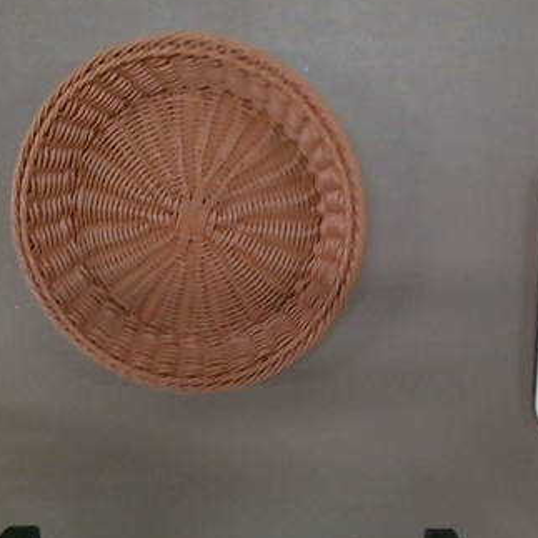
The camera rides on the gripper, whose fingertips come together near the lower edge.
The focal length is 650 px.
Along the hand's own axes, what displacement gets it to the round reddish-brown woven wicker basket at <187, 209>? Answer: Left by 73 millimeters, up by 90 millimeters, forward by 428 millimeters.
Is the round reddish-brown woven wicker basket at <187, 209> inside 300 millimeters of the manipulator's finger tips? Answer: No.
